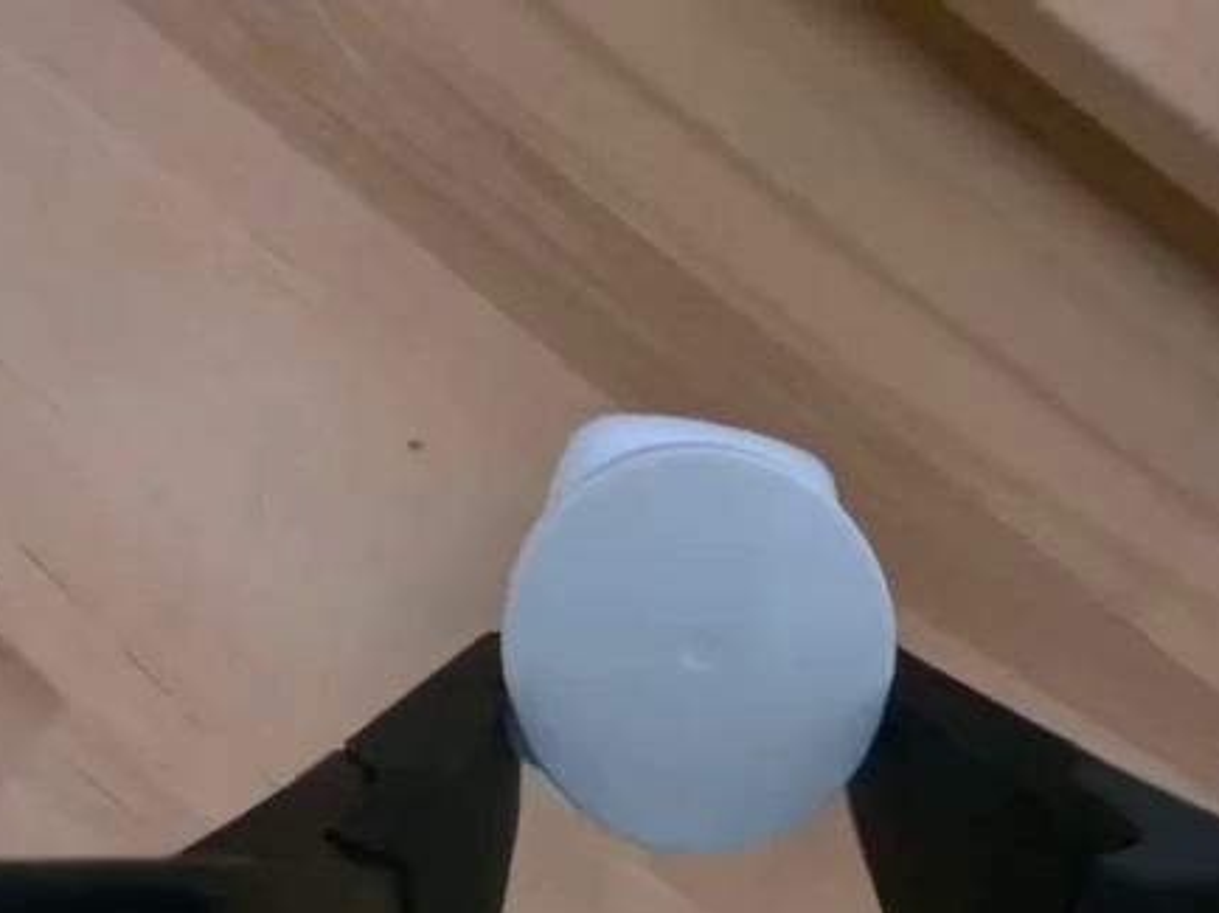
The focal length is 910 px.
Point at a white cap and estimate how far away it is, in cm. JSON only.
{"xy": [700, 619], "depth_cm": 8.9}
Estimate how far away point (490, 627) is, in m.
0.172
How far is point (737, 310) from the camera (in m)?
0.173
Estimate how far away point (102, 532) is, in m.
0.175
